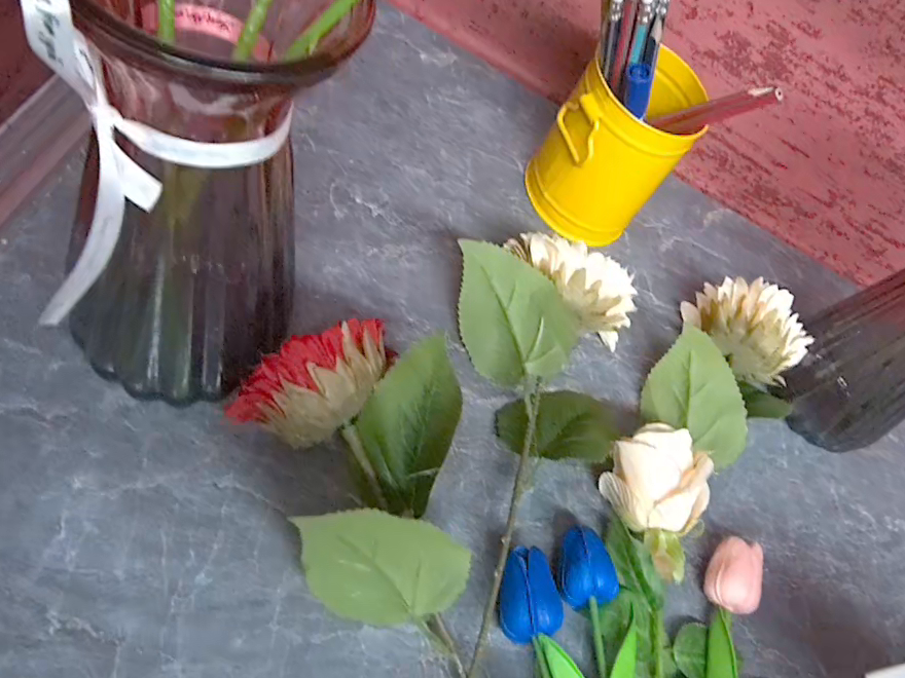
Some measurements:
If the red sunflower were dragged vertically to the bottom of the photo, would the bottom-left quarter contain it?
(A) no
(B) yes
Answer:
(B) yes
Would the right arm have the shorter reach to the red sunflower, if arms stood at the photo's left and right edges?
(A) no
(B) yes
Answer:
(A) no
